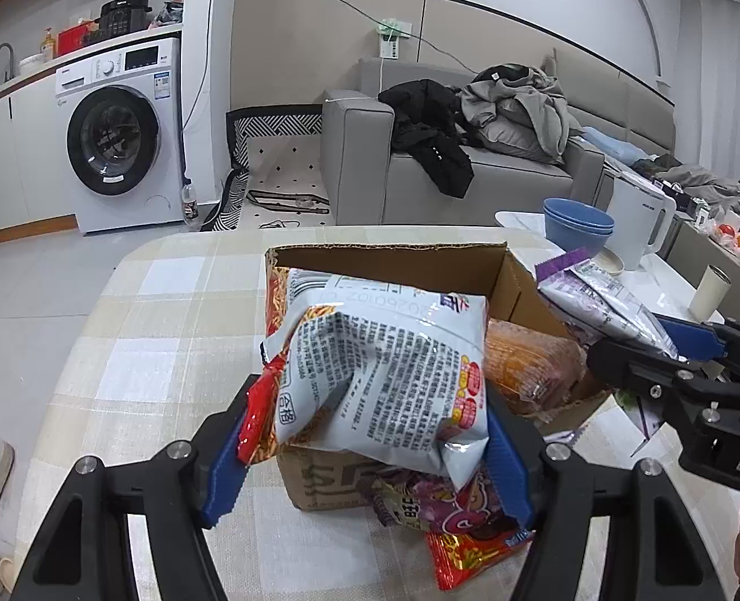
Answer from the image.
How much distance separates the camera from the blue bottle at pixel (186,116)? Not in this picture
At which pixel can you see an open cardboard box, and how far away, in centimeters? (391,253), 28 centimeters
